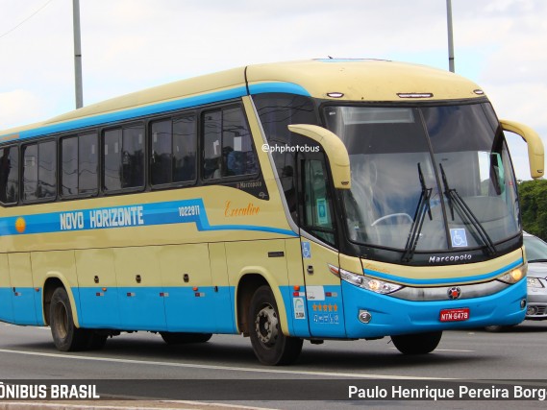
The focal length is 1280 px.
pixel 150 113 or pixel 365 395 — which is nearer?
pixel 365 395

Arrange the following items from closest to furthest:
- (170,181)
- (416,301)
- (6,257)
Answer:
1. (416,301)
2. (170,181)
3. (6,257)

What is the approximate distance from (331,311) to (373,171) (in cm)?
172

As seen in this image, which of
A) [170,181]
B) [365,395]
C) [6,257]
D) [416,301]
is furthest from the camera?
[6,257]

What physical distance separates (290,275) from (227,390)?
2572mm

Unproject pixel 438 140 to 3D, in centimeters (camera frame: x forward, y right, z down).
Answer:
(1538, 199, -77)

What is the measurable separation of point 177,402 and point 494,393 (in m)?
3.05

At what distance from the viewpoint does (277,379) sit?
46.5 ft

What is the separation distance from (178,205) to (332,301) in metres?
3.65

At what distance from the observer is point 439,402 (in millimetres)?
11468

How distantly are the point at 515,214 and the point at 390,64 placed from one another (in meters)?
2.46

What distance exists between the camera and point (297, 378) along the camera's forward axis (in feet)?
46.6

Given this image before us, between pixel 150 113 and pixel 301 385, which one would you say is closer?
pixel 301 385

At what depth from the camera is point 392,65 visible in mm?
16093

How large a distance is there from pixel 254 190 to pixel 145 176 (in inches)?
116

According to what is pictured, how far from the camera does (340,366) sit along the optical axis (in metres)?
15.9

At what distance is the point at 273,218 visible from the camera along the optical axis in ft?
51.5

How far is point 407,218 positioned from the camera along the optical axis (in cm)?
1484

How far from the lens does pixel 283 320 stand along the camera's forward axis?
15.5m

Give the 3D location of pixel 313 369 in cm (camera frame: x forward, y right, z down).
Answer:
(1544, 49, 199)

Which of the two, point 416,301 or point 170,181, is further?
point 170,181

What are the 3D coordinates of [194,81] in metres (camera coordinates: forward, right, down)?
(17.74, -1.10, -1.72)

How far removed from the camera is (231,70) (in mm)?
16808
